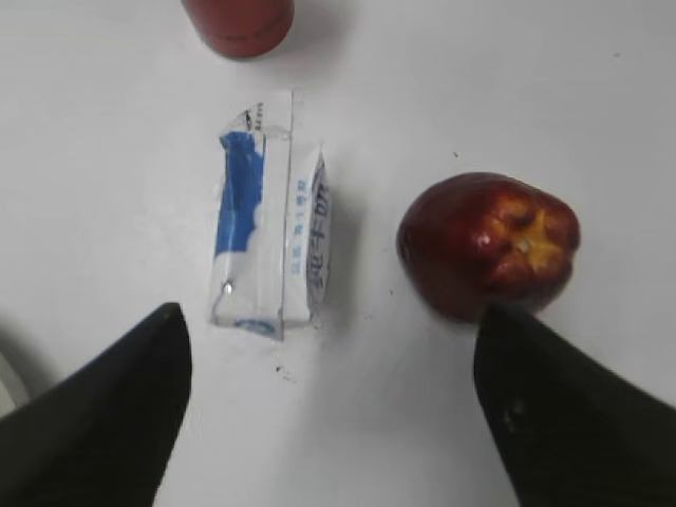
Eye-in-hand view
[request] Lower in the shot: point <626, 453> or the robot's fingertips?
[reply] Point <626, 453>.
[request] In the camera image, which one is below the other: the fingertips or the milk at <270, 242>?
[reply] The fingertips.
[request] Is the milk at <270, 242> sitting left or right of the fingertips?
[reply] Left.
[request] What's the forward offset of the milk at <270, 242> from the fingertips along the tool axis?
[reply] ~3.8 centimetres.
